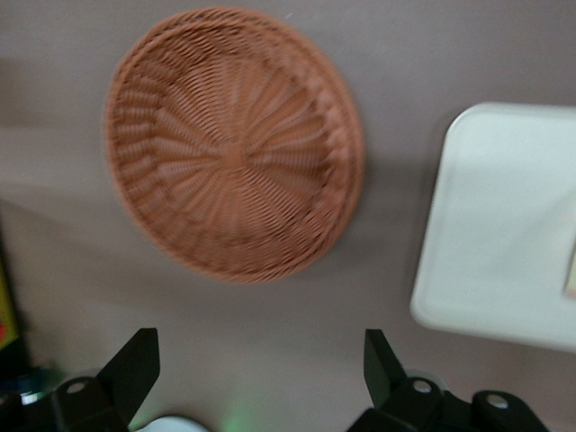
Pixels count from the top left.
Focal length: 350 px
the spot at pixel (335, 402) compared to the spot at pixel (130, 358), nearer ... the spot at pixel (130, 358)
estimated depth of the spot at pixel (108, 215) ... 19.5in
d(the spot at pixel (243, 173), the spot at pixel (426, 176)) ... 8.3in
estimated depth of the spot at pixel (426, 176) ... 15.3in
estimated depth of the spot at pixel (321, 94) ... 13.8in
the spot at pixel (243, 173) depth from viewpoint ... 16.6in
camera range to the spot at pixel (535, 299) ... 16.2in
